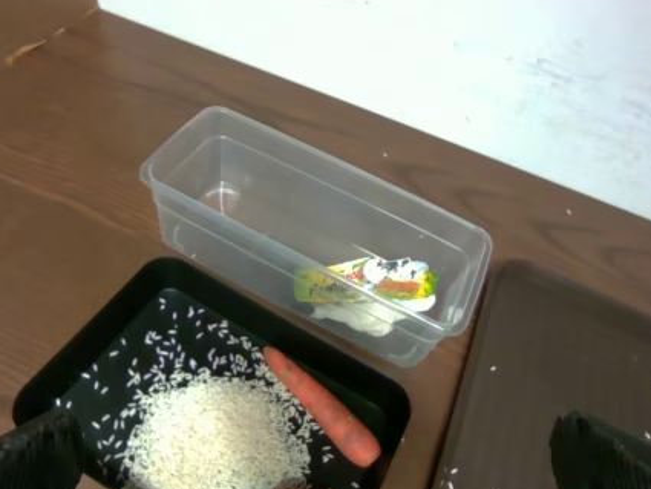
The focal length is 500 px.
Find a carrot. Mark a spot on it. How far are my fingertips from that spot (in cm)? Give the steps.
Where the fingertips would meet: pixel (317, 437), depth ≈ 9.5 cm
Carrot: pixel (346, 431), depth ≈ 40.9 cm
Ahead = object depth − fingertip depth = 40.9 − 9.5 = 31.4 cm
Right of the fingertips ≈ 2.1 cm
Down from the fingertips ≈ 10.6 cm
Total distance = √(ahead² + right² + down²) = √(31.4² + 2.1² + 10.6²) = 33.2 cm
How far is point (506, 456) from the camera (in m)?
0.45
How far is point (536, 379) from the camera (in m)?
0.50
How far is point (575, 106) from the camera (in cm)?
61.8
